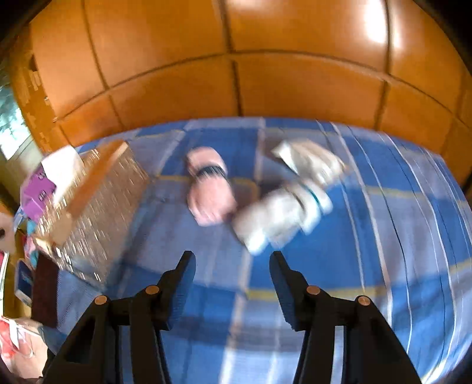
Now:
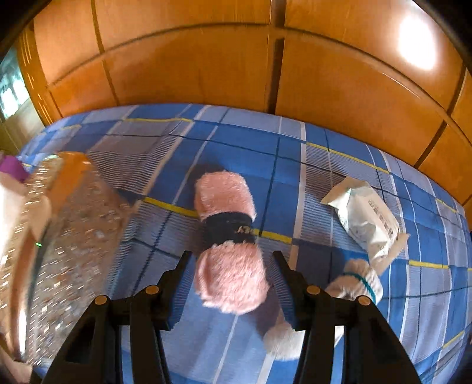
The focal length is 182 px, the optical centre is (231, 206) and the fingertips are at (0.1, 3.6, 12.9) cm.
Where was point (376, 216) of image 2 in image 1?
[310, 153]
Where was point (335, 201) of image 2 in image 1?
[277, 151]
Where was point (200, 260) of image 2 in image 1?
[193, 195]
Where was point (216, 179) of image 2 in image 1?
[199, 153]
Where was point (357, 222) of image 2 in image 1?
[298, 160]
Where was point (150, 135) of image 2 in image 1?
[155, 145]
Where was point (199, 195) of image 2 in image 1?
[190, 165]
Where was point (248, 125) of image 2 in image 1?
[222, 127]
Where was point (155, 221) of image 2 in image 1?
[164, 187]
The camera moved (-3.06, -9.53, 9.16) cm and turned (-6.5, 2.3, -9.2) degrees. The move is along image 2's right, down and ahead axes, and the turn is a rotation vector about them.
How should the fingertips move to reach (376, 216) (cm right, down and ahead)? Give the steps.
In image 1: (310, 153)
Lens distortion: too large to triangulate
Depth: about 14.4 cm
Right of the camera: about 15.0 cm
Down from the camera: about 1.1 cm
Offset = (right, down, depth) - fingertips = (15.0, 1.1, 14.4) - (0.1, 3.6, 12.9) = (14.9, -2.5, 1.5) cm
Between the fingers? no
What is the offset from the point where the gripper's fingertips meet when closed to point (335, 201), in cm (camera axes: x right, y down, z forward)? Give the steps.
In image 1: (277, 151)
Lens distortion: large, but it has little effect on this depth
Corrected for the turn = (277, 151) rotated by (6.5, -2.3, 9.2) degrees = (281, 136)
Disparity in y = 136 - 201 = -65 px
Pixels from centre = 136 - 206 = -70 px
Depth = (focal length * move down - pixels from centre * move ahead) / disparity = (182 * (-9.53) - (-70) * 9.16) / (-65) = (-1734.46 - (-641.2)) / (-65) = -1093.26 / (-65) = 16.8 cm
Right of the camera: about 10.9 cm
Down from the camera: about -0.6 cm
Offset = (right, down, depth) - fingertips = (10.9, -0.6, 16.8) - (0.1, 3.6, 12.9) = (10.8, -4.2, 3.9) cm
Between the fingers? no
